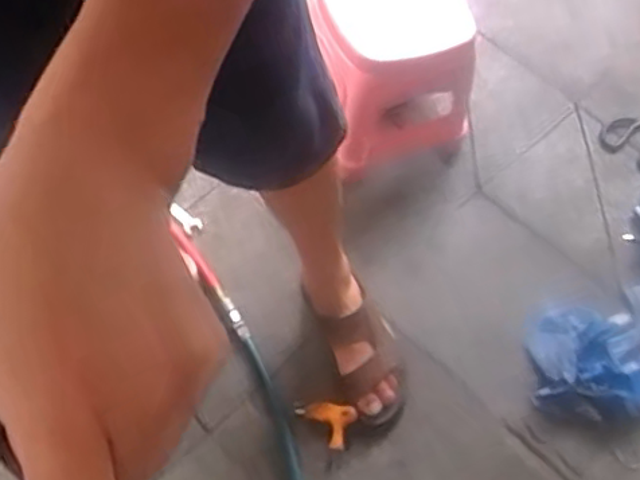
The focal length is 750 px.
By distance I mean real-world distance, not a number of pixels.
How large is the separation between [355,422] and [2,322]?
0.840 metres

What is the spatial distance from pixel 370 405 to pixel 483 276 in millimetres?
289

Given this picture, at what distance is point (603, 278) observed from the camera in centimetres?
122.4

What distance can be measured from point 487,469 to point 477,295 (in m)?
0.262

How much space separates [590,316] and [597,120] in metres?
0.406

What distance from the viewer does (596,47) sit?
4.598 feet

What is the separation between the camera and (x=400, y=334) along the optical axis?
1119mm

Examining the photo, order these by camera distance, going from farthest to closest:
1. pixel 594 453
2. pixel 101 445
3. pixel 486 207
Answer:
pixel 486 207, pixel 594 453, pixel 101 445

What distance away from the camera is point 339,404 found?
3.380 feet

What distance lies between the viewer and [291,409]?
3.376ft

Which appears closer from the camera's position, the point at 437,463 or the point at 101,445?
the point at 101,445

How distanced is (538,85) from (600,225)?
30.4 centimetres

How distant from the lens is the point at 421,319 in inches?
44.81

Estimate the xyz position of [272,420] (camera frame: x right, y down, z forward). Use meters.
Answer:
(-0.065, 0.245, 1.027)

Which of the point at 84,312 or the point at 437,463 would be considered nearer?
the point at 84,312

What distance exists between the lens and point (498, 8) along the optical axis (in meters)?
1.526

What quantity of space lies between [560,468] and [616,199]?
50.7 centimetres

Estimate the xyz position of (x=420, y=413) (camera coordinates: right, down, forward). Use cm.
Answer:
(14.2, 24.6, 106.5)

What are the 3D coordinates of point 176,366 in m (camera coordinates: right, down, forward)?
(-0.043, 0.038, 0.227)

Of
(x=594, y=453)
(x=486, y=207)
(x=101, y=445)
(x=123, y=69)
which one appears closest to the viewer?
(x=101, y=445)

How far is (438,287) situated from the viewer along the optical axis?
45.82 inches

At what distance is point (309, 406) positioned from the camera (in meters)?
1.030

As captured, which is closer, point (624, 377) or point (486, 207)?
point (624, 377)
